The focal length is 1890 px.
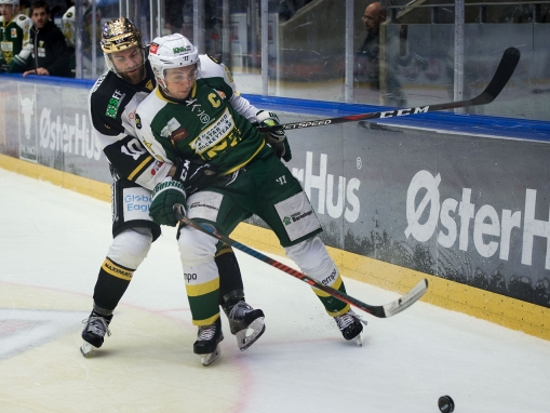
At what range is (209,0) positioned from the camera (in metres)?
11.5

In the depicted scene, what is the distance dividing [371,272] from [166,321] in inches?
56.2

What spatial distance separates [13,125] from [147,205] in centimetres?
954

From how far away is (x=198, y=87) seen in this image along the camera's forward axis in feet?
21.2

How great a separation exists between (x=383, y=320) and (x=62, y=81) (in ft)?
23.4

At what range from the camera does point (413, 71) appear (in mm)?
8653

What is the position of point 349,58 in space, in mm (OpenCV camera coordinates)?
(371, -735, 9417)

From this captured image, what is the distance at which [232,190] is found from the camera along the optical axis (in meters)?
6.53

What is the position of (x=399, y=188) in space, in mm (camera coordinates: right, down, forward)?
(549, -79, 8355)

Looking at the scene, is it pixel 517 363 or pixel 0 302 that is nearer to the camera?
pixel 517 363

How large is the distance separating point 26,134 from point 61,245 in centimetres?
513

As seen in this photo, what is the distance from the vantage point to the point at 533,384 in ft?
19.8

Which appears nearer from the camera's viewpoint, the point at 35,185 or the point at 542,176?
the point at 542,176

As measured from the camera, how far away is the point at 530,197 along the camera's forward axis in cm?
701

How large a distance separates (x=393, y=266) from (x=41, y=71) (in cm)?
717

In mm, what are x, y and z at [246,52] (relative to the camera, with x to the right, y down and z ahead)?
(-162, -888, 10906)

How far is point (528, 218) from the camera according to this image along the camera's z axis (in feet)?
23.0

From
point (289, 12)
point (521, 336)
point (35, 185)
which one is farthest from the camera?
point (35, 185)

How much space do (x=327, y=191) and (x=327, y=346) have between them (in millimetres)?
2424

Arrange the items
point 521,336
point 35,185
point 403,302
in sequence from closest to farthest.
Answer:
point 403,302
point 521,336
point 35,185

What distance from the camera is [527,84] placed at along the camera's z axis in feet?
24.8

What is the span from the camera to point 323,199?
30.6 ft

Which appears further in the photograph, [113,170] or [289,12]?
[289,12]
